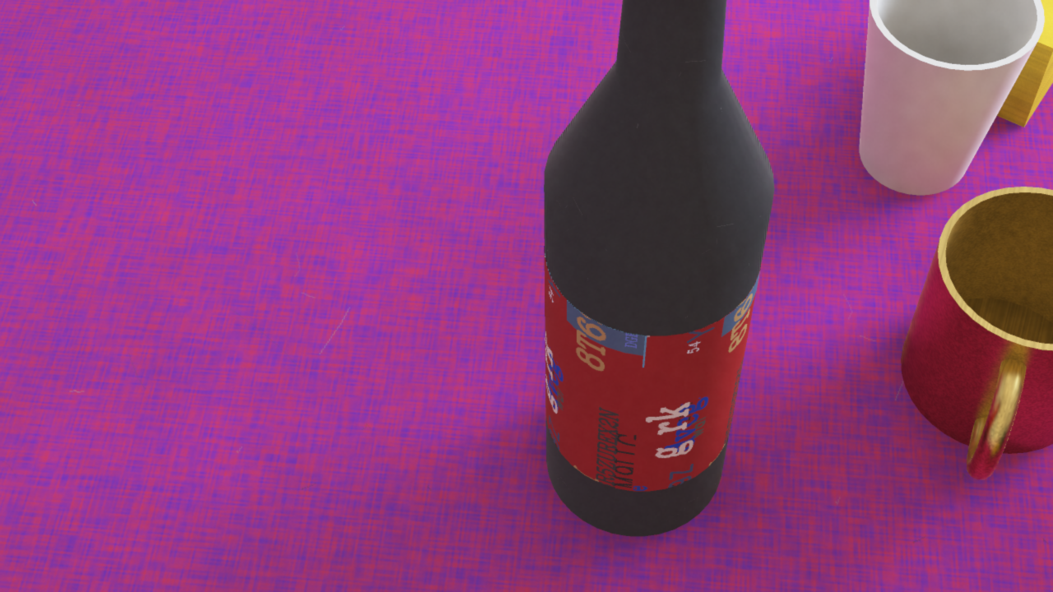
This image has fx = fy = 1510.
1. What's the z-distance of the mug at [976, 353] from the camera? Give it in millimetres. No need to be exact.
approximately 605mm
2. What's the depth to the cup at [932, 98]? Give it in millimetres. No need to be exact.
approximately 667mm
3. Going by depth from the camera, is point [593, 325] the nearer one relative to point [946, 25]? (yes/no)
yes
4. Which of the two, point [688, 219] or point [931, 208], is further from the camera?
point [931, 208]
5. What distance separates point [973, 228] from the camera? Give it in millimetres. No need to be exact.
approximately 644mm
